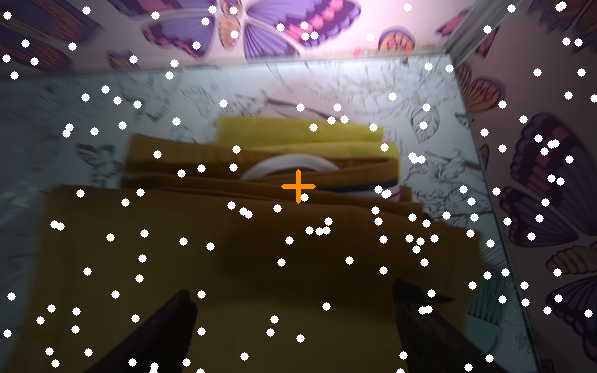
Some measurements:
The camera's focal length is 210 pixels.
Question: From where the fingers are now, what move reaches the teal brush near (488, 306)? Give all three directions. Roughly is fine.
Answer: 248 millimeters to the right, 165 millimeters down, 113 millimeters forward

